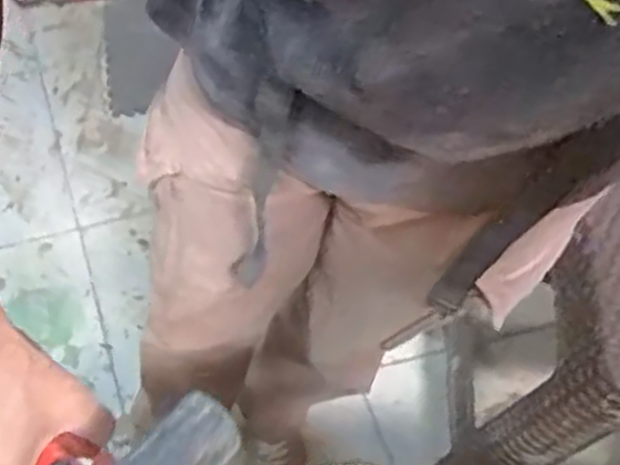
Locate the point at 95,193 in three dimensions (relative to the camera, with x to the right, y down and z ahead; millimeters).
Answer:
(-399, -75, 1366)

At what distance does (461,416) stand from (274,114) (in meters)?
0.775

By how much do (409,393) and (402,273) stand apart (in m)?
0.701

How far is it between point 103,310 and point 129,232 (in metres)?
0.158

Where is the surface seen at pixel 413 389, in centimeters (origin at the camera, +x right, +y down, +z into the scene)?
(16.1, 25.9, 128.5)

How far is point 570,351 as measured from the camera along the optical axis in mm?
900

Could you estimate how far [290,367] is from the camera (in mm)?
1022

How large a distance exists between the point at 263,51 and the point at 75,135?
3.657ft

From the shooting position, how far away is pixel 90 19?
1518mm

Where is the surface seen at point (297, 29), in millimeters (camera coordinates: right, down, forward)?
(-9, -100, 396)

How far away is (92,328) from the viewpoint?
4.008 feet

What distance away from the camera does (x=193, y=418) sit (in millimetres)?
315

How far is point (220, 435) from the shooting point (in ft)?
1.038

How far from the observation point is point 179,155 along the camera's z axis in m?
0.626

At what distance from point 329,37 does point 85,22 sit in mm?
1273

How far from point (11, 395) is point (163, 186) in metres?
0.337

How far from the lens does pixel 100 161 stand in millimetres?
1397

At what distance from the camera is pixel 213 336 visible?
2.563ft
